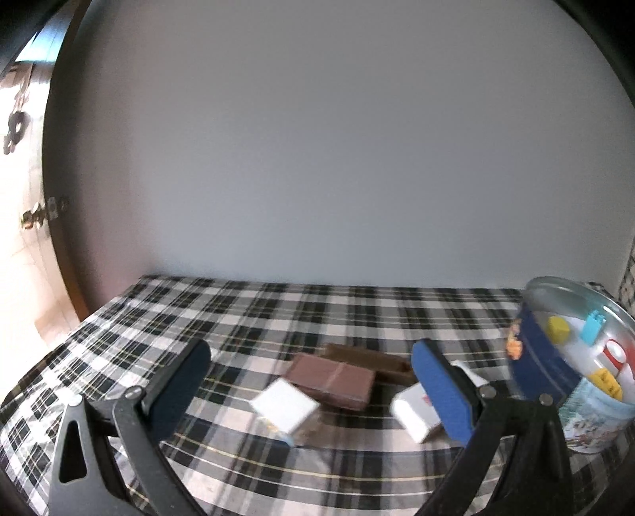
(1) Length of the straight line joining the thin brown tray at pixel (369,361) and the larger white box at pixel (414,412) (metres)? Digits only.
Solution: 0.075
(2) Has point (466,170) got more than 0.1 m of space between it and the camera?
Solution: yes
(3) Distance of the thin brown tray at pixel (369,361) from the lens (metres)? Digits only.
Solution: 0.213
(4) How far away from the viewer does the small white box at pixel (285,405) sit (metres)? Digits only.
Solution: 0.152
(5) Along the viewing direction, how far away is the larger white box at pixel (414,412) (metres)? Digits only.
Solution: 0.143
(6) Estimate, in the real 3D scene, the distance from point (481,173) to the brown box at pixel (331,381). (in metres) Digits only.
Solution: 0.353
(7) Depth reading at the brown box at pixel (331,381) (metres)? Digits only.
Solution: 0.188
